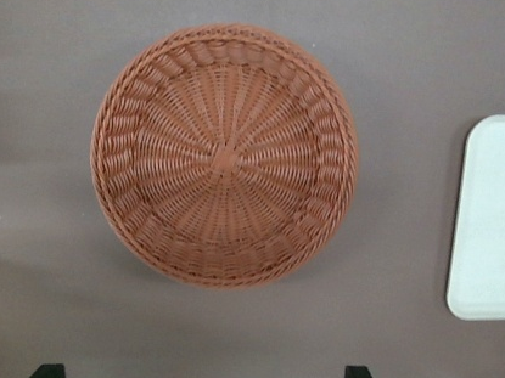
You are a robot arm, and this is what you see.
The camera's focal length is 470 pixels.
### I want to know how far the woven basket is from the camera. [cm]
55.4

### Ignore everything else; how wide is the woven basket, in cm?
29.0

